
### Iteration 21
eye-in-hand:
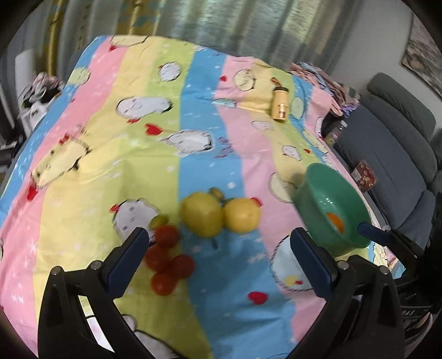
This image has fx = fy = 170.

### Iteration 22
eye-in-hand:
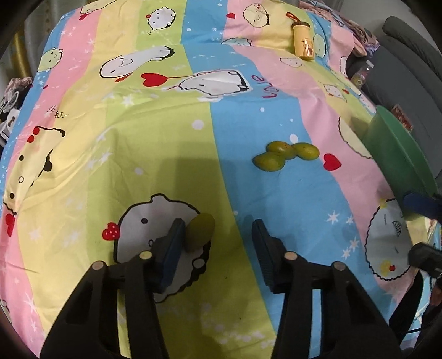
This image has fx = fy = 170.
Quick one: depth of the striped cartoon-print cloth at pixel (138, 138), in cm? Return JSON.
{"result_cm": 13.3}

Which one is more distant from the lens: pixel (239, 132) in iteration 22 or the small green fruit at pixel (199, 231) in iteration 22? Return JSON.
{"result": "pixel (239, 132) in iteration 22"}

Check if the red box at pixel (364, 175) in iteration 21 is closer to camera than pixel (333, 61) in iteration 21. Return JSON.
{"result": true}

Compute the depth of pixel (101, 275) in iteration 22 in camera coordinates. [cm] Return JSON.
{"result_cm": 5.7}

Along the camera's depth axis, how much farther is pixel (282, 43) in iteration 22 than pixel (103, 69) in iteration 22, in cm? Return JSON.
{"result_cm": 17.0}

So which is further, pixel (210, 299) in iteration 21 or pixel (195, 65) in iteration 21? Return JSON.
{"result": "pixel (195, 65) in iteration 21"}

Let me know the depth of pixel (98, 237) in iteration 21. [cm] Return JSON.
{"result_cm": 15.9}

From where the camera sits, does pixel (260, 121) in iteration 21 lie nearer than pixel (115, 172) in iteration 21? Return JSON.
{"result": false}

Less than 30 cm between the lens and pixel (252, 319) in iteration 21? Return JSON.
{"result": true}

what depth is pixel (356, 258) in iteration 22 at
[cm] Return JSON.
{"result_cm": 11.7}

